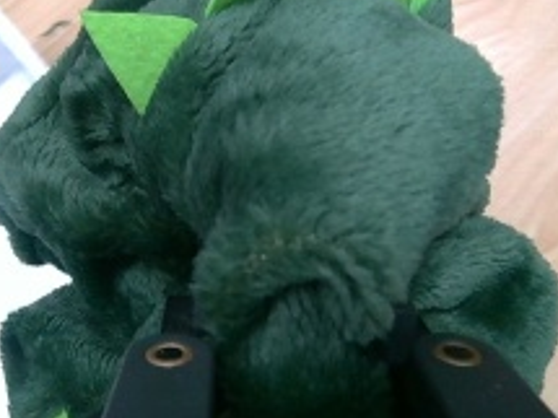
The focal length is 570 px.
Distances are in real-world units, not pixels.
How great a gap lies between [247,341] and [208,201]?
0.025 m

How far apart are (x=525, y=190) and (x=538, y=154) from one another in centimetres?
2.3

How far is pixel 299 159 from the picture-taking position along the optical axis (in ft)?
0.277

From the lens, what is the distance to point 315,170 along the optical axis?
83 millimetres

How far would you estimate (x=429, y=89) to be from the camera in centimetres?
9.0

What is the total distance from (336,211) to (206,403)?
1.25 inches

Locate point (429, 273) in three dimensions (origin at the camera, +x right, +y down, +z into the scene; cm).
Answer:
(2.4, 1.1, 9.4)

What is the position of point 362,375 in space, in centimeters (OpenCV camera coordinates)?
(1.1, 2.3, 7.9)

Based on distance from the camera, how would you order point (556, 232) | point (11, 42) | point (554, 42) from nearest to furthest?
1. point (11, 42)
2. point (556, 232)
3. point (554, 42)

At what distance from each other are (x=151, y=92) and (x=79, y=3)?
29.0 centimetres

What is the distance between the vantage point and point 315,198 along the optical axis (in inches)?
3.21

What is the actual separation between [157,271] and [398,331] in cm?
6.6

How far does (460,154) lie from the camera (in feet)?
0.296

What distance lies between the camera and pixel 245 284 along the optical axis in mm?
82

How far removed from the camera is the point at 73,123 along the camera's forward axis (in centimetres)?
12.4

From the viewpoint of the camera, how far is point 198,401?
0.214 ft

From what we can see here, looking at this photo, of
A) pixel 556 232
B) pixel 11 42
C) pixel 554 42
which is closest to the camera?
pixel 11 42

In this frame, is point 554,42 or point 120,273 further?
point 554,42

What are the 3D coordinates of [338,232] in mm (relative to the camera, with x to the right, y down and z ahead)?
(8, 3, 79)

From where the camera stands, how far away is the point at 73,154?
0.412 feet

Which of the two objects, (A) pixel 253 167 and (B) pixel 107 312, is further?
(B) pixel 107 312

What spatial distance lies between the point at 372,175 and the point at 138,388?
0.142 feet
